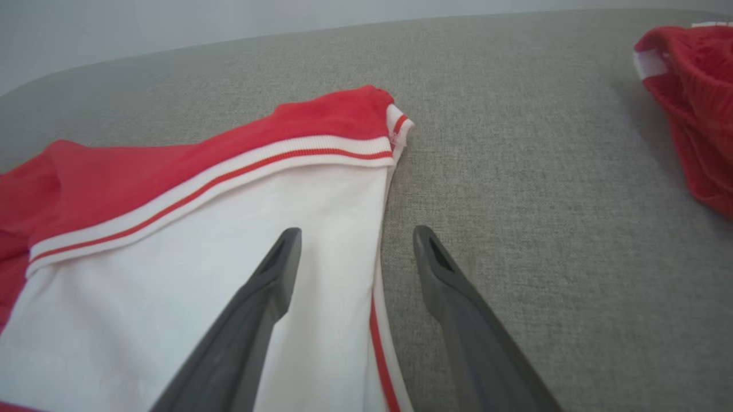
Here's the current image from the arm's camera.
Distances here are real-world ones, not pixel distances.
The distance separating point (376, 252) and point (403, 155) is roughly 0.06 m.
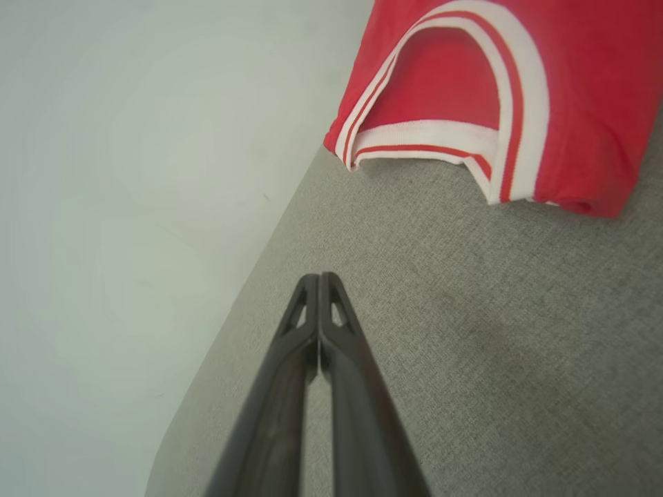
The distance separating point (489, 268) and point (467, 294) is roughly 0.02 m.
